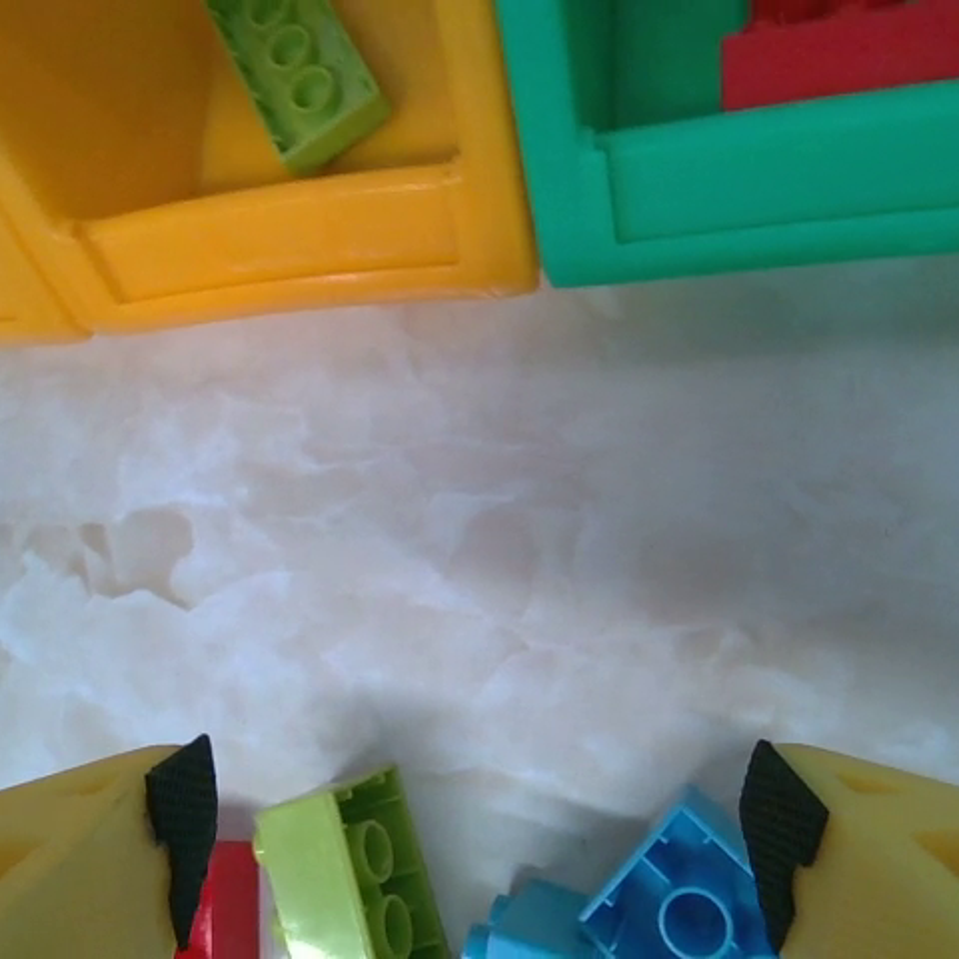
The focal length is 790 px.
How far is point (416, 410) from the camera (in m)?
0.20
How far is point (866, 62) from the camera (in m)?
0.14
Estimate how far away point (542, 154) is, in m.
0.14
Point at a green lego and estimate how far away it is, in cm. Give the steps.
Position in the image: (318, 98)
Endpoints: (250, 91), (350, 42)
Apparent span = √((350 − 250)² + (91 − 42)²) = 111 px
Actual span ≈ 3.1 cm
Distance = focal length × actual span ÷ apparent span = 790 × 3.1 ÷ 111 = 22.1 cm
